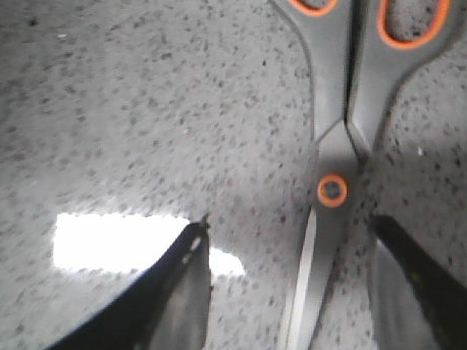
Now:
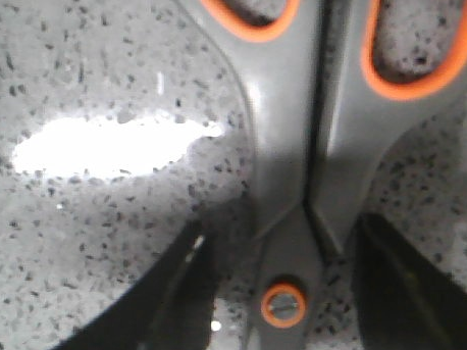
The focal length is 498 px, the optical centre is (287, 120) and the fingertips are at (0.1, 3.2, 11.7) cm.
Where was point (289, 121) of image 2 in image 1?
[334, 66]
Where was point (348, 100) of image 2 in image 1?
[370, 50]
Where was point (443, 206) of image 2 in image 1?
[438, 129]
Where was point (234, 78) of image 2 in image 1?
[299, 43]
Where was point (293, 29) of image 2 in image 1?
[336, 7]
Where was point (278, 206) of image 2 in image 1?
[328, 120]
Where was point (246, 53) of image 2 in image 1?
[308, 24]
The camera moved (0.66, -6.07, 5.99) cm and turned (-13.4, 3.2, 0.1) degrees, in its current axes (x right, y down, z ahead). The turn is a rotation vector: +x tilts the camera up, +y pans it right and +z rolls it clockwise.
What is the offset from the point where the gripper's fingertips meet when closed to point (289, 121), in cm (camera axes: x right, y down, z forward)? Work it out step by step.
In image 1: (334, 66)
Lens distortion: small
Corrected for the turn = (334, 66) rotated by (13.4, -3.2, -0.1) degrees = (308, -57)
Shift in y = -57 - 121 = -178 px
Pixels from centre = -57 - 120 = -177 px
Depth = (focal length * move down - pixels from centre * move ahead) / shift = (498 * (-6.07) - (-177) * 5.99) / (-178) = (-3022.86 - (-1060.23)) / (-178) = -1962.63 / (-178) = 11.0 cm
Right of the camera = (x - centre x) * depth / focal length = (289 - 287) * 11.0 / 498 = 0.0 cm
Down from the camera = (y - centre y) * depth / focal length = (121 - 120) * 11.0 / 498 = 0.0 cm
From the fingertips = (right, down, depth) - fingertips = (0.0, 0.0, 11.0) - (0.1, 3.2, 11.7) = (-0.1, -3.2, -0.7) cm
If I closed now, would that point be between the fingertips? no
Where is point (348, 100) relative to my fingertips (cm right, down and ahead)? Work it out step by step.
In image 1: (370, 50)
Lens distortion: small
Corrected for the turn = (370, 50) rotated by (13.4, -3.2, -0.1) degrees = (346, -74)
Shift in y = -74 - 100 = -174 px
Pixels from centre = -74 - 120 = -194 px
Depth = (focal length * move down - pixels from centre * move ahead) / shift = (498 * (-6.07) - (-194) * 5.99) / (-174) = (-3022.86 - (-1162.06)) / (-174) = -1860.8 / (-174) = 10.7 cm
Right of the camera = (x - centre x) * depth / focal length = (348 - 287) * 10.7 / 498 = 1.3 cm
Down from the camera = (y - centre y) * depth / focal length = (100 - 120) * 10.7 / 498 = -0.4 cm
From the fingertips = (right, down, depth) - fingertips = (1.3, -0.4, 10.7) - (0.1, 3.2, 11.7) = (1.2, -3.6, -1.0) cm
If I closed now, would that point be between the fingertips? no
